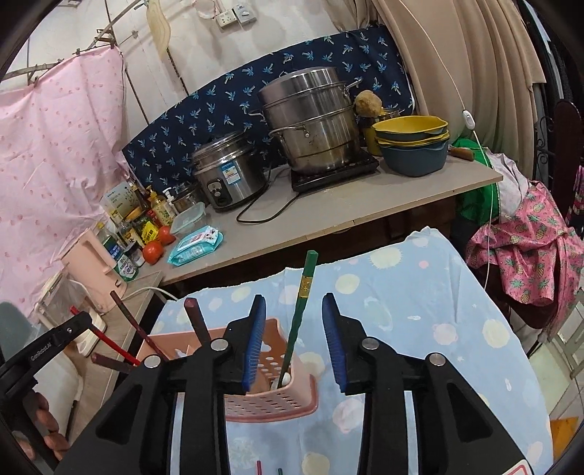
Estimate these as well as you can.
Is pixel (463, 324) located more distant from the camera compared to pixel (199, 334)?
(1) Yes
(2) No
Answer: 1
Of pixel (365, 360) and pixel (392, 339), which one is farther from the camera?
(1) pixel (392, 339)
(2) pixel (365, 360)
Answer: 1
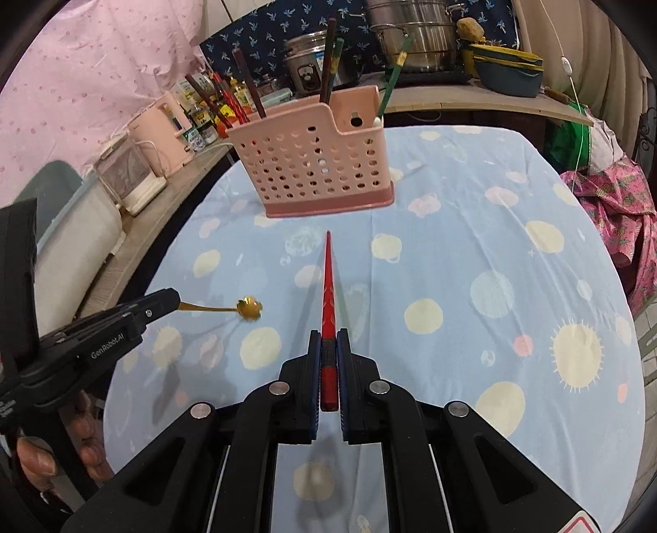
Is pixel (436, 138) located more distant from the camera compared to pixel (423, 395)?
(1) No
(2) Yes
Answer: 2
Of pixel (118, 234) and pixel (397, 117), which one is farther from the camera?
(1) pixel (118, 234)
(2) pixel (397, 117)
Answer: 2
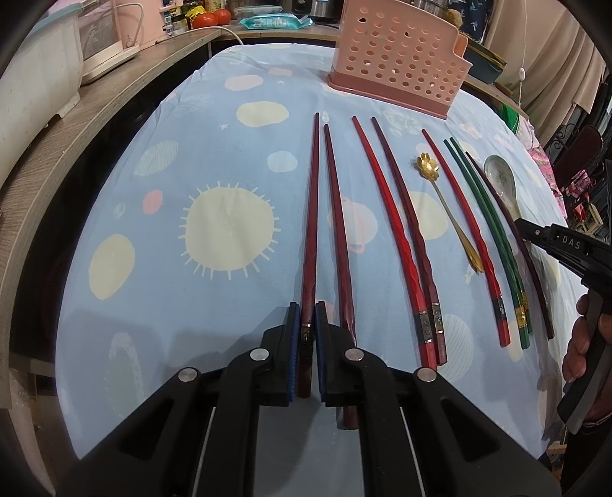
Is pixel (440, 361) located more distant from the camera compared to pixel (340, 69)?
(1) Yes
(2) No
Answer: 2
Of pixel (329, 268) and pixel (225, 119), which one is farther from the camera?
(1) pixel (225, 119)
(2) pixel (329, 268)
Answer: 1
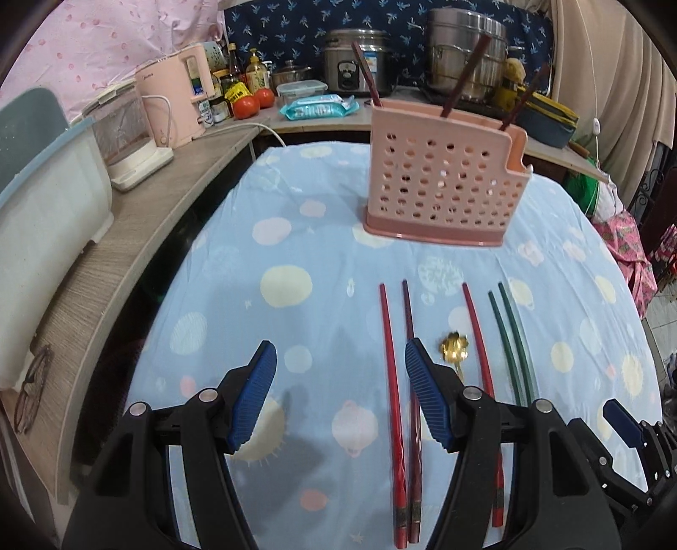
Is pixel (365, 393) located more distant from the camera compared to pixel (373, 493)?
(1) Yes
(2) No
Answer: 1
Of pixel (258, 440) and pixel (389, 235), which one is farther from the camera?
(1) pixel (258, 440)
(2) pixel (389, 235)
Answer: 2
